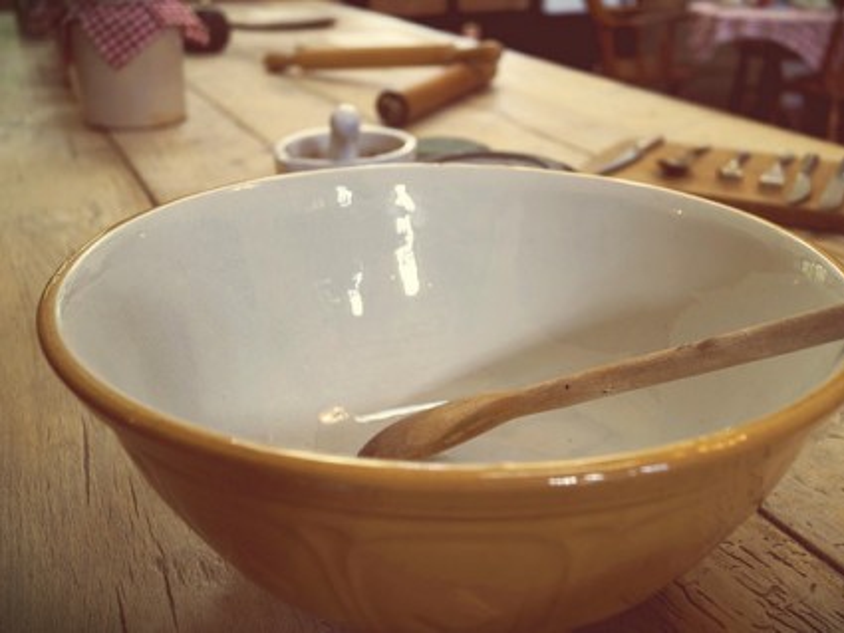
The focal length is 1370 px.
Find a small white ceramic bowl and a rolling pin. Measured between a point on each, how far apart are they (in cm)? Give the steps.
Small white ceramic bowl: at (320, 141), depth ≈ 141.9 cm
Rolling pin: at (382, 56), depth ≈ 202.0 cm
Gap in the image plane ≈ 20.3 cm
Depth gap = 202.0 - 141.9 = 60.1 cm
Straight-line distance = sqrt(gap in the image plane^2 + depth gap^2) = sqrt(20.3^2 + 60.1^2) = 63.4 cm
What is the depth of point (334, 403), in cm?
105.4
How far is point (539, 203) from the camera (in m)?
1.064
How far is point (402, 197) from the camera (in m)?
1.064
